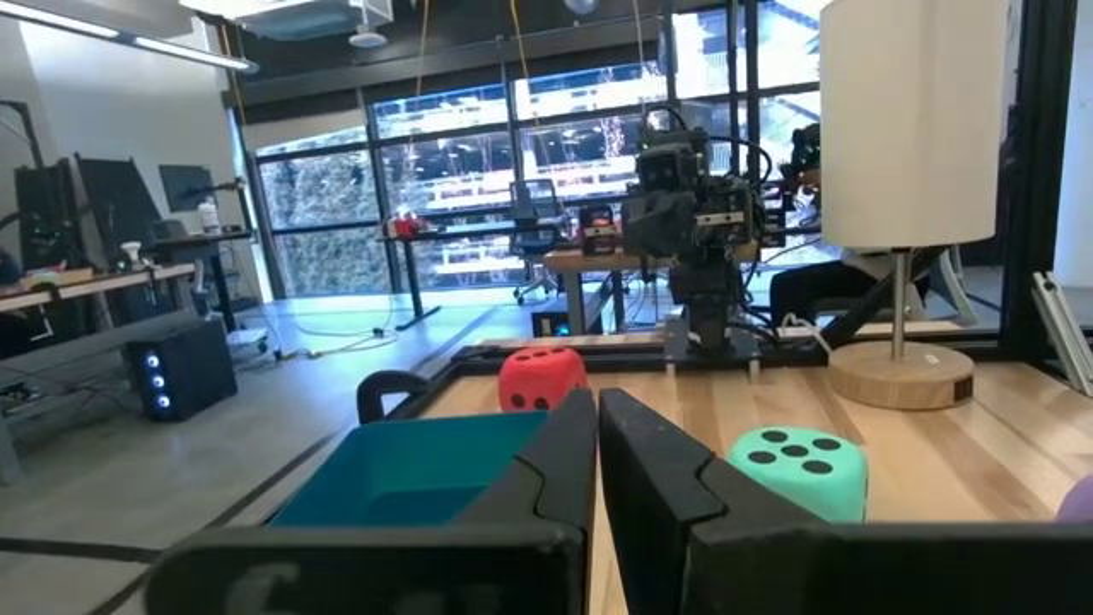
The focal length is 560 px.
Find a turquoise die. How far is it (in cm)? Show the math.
Pixel: (803, 462)
Edges: (750, 433), (865, 496)
Size in pixels = √((865 - 750)² + (496 - 433)²) = 131 px
True size ≈ 8.0 cm
Distance = focal length × true size / size in pixels = 560 × 8.0 / 131 = 34.2 cm
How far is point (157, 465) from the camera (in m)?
2.624
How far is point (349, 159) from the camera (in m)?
4.927
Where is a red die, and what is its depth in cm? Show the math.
Pixel: (543, 374)
Edges: (499, 379), (586, 379)
Size in pixels = 586 - 499 = 87 px
True size ≈ 10.0 cm
Distance = focal length × true size / size in pixels = 560 × 10.0 / 87 = 64.4 cm
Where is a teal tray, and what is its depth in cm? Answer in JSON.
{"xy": [407, 468], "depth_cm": 50.3}
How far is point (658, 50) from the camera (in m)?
4.259
